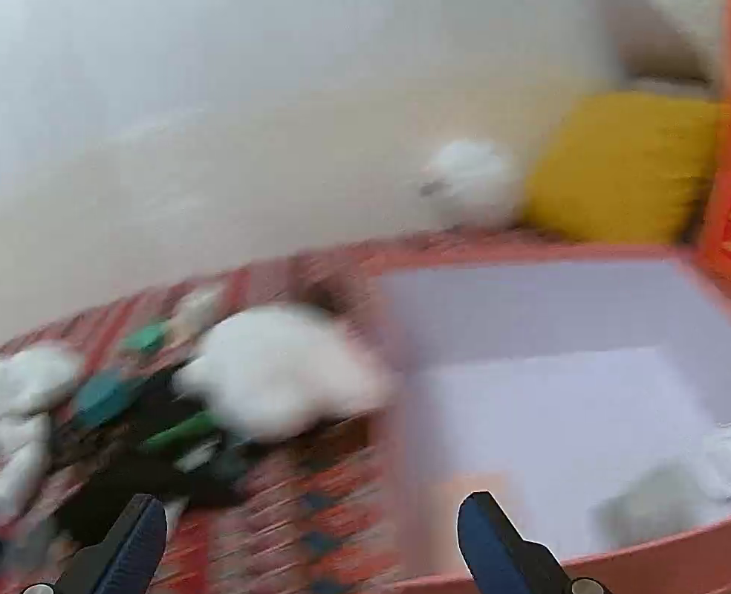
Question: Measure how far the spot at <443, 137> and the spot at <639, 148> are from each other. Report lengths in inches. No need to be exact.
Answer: 15in

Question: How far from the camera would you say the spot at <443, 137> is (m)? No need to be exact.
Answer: 0.86m

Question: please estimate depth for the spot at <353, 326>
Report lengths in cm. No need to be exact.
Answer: 55cm

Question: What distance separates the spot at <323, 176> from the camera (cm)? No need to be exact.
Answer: 86cm

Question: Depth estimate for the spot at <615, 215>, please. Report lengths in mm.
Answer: 675mm

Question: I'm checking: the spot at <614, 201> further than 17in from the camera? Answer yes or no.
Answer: yes

